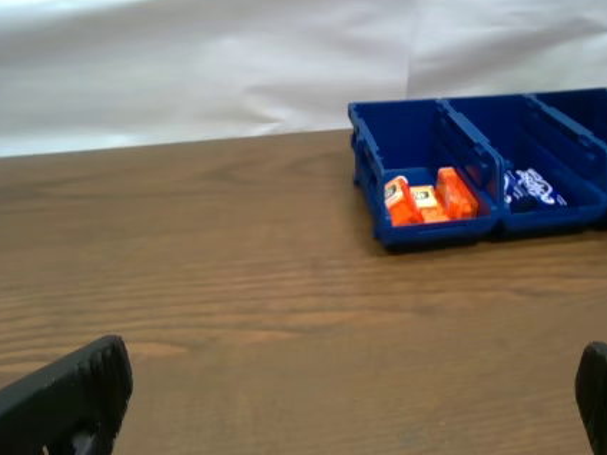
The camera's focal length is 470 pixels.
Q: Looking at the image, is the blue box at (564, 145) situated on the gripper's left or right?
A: Easy: right.
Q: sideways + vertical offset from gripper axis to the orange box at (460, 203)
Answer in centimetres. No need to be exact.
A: To center the orange box at (460, 203) on the tool axis, the gripper moves 8cm right and 11cm down.
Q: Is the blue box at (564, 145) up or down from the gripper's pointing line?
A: For pointing at the blue box at (564, 145), the required vertical shift in the gripper's own frame is down.
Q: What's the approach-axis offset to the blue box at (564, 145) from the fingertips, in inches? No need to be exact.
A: Approximately 14in.
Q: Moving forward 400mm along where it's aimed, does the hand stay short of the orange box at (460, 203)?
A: No.
